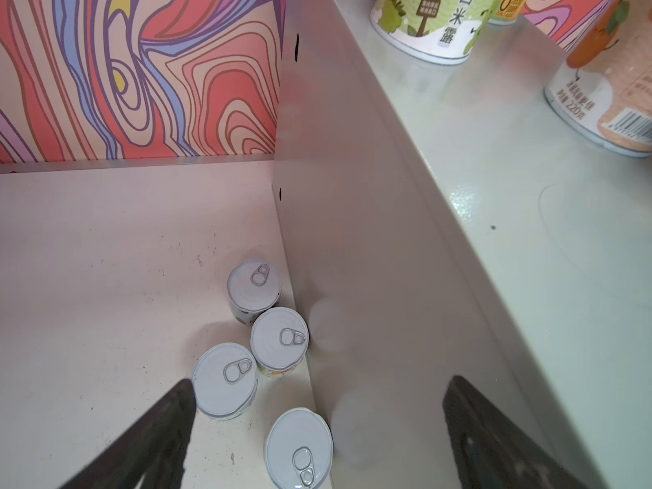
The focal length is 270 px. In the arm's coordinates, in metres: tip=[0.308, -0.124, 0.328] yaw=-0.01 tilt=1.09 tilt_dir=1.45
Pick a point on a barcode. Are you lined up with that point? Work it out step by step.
Barcode: at (632, 124)
Going straight down, the gripper lands at: (263, 434)
Error right in the image ≈ 0.173 m
Error up in the image ≈ 0.125 m
Image right, in the arm's axes = (cos(yaw), sin(yaw)) = (cos(-0.01), sin(-0.01)) = (1.000, -0.010)
Image up, in the arm's axes = (-sin(yaw), cos(yaw)) = (0.010, 1.000)
Move = error right × image right + error up × image up = 0.173 × (1.000, -0.010) + 0.125 × (0.010, 1.000) = (0.174, 0.123) m
Goal = tip + move = (0.308, -0.124) + (0.174, 0.123) = (0.482, -0.001) m
Distance to move = √(0.174² + 0.123²) = 0.213 m
Lined up (within 0.02 m)? 0.213 ≥ 0.02, so no
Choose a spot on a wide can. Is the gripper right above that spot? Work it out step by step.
Wide can: at (626, 87)
Going straight down, the gripper lands at: (263, 434)
Error right in the image ≈ 0.159 m
Error up in the image ≈ 0.134 m
Image right, in the arm's axes = (cos(yaw), sin(yaw)) = (cos(-0.01), sin(-0.01)) = (1.000, -0.010)
Image up, in the arm's axes = (-sin(yaw), cos(yaw)) = (0.010, 1.000)
Move = error right × image right + error up × image up = 0.159 × (1.000, -0.010) + 0.134 × (0.010, 1.000) = (0.160, 0.132) m
Goal = tip + move = (0.308, -0.124) + (0.160, 0.132) = (0.468, 0.008) m
Distance to move = √(0.160² + 0.132²) = 0.207 m
Lined up (within 0.02 m)? 0.207 ≥ 0.02, so no
